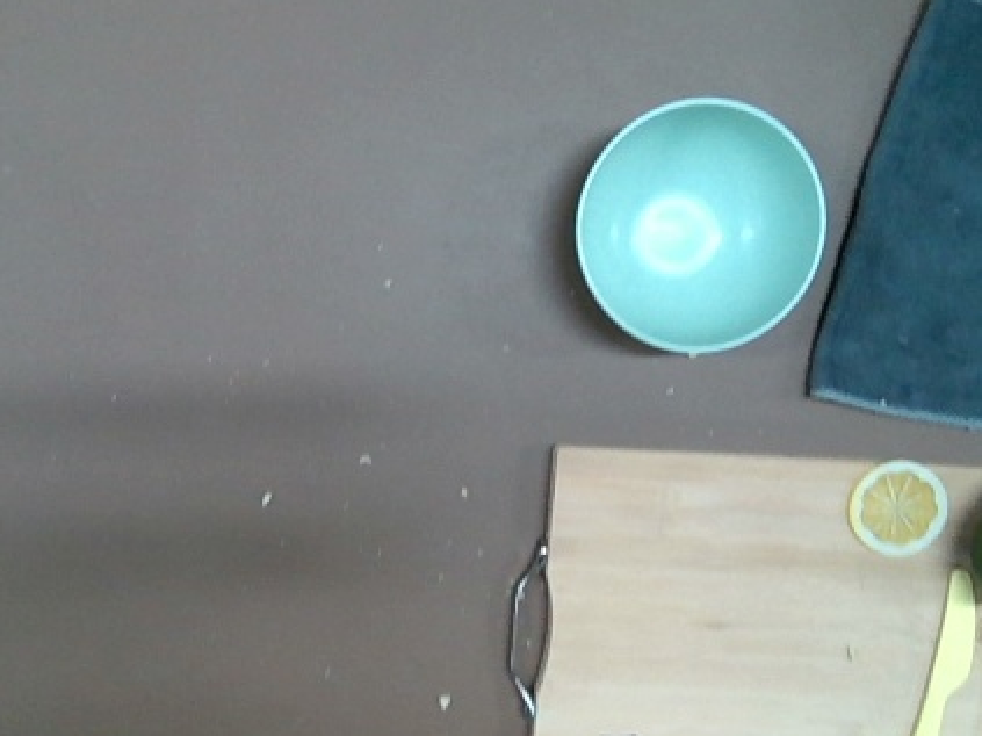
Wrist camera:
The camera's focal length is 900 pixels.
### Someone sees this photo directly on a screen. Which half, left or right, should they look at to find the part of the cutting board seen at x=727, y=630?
right

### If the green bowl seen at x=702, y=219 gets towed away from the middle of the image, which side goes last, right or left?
left

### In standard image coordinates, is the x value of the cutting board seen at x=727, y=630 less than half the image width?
no

